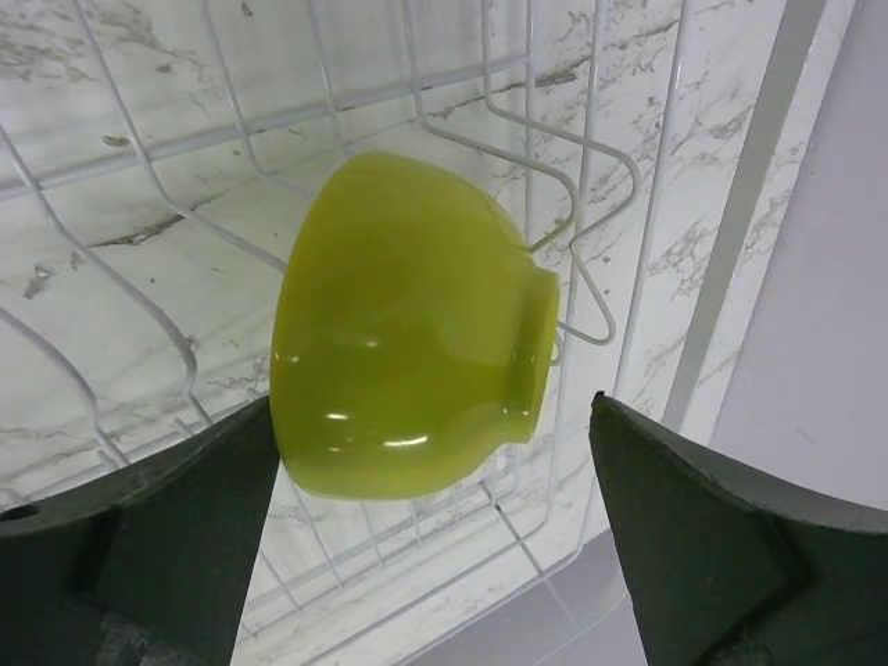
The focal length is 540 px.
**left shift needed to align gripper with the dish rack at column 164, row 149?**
yes

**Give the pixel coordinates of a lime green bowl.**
column 403, row 347

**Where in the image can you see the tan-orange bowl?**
not in view

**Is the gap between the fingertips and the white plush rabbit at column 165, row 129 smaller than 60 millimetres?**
no white plush rabbit in this image

